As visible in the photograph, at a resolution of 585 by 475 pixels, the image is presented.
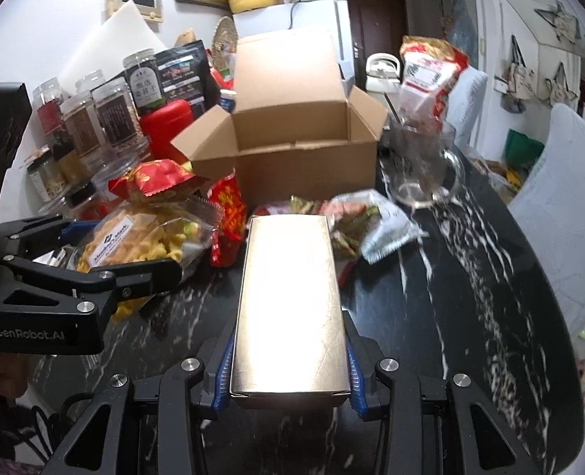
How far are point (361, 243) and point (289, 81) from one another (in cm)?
40.6

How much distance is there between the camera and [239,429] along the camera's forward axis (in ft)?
0.463

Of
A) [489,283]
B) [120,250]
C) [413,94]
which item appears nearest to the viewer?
[120,250]

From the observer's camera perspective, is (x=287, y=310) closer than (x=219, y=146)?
Yes

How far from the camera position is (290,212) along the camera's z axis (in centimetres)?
29.2

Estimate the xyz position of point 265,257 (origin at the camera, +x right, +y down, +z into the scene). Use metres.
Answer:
(-0.013, 0.009, 0.118)

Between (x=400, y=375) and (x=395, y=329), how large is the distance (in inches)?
5.46

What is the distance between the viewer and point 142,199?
138 millimetres

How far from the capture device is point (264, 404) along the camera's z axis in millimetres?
79

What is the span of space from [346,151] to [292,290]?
0.716ft

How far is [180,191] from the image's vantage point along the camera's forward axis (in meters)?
0.143

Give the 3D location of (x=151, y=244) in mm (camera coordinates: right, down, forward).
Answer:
(-81, 3, 128)

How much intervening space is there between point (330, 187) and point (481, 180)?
295 millimetres

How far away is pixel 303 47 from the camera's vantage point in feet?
1.493

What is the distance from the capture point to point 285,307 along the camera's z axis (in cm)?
9.8

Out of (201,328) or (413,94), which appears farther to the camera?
(413,94)

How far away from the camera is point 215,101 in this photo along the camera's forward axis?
47.3cm

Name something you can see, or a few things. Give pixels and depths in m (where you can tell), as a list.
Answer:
- open cardboard box (295, 150): 0.273 m
- shiny gold box (291, 297): 0.102 m
- red packet (228, 224)
- glass mug (426, 167)
- dark marble table (459, 297): 0.199 m
